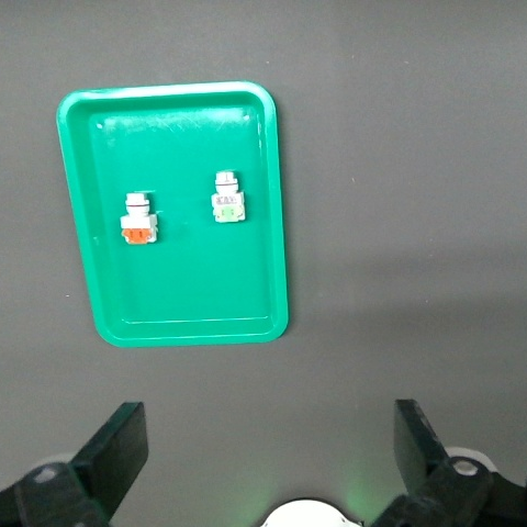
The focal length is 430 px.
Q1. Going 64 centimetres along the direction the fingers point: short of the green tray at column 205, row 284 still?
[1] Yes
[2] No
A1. 2

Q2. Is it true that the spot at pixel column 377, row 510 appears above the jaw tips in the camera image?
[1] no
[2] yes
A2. 1

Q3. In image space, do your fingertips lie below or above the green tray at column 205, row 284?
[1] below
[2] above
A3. 1

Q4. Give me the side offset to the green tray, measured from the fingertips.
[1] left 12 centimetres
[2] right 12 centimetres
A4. 1

